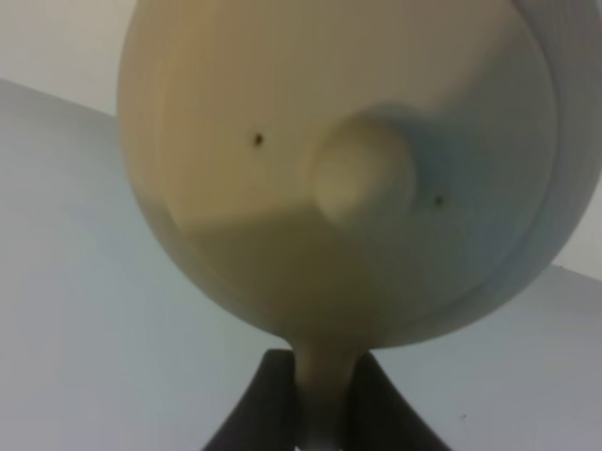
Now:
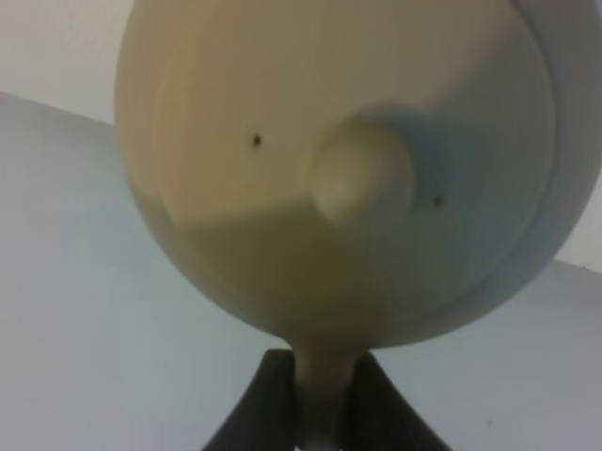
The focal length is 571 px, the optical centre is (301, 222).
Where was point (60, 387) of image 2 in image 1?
[34, 374]
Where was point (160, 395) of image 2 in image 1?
[135, 383]
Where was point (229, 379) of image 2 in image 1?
[206, 369]
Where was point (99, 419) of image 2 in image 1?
[72, 407]
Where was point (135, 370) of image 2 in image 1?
[111, 358]
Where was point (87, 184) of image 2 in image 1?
[67, 169]
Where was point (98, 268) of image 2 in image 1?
[75, 254]
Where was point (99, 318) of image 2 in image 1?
[75, 305]
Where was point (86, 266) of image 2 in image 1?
[63, 252]
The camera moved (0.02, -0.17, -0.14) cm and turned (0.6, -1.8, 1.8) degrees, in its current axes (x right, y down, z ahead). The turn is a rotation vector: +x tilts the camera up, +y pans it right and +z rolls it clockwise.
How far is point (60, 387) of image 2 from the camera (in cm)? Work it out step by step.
In image 1: (34, 374)
Lens distortion: small
With the camera's turn undone = (34, 374) rotated by (-0.6, 1.8, -1.8) degrees = (60, 386)
Disparity in y = 386 - 387 = -1 px, too small to triangulate
Depth ≈ 40.3 cm
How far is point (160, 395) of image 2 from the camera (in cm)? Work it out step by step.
In image 1: (135, 383)
Lens distortion: small
With the camera's turn undone = (135, 383) rotated by (-0.6, 1.8, -1.8) degrees = (159, 393)
Disparity in y = 393 - 395 = -2 px, too small to triangulate
Depth ≈ 39.8 cm
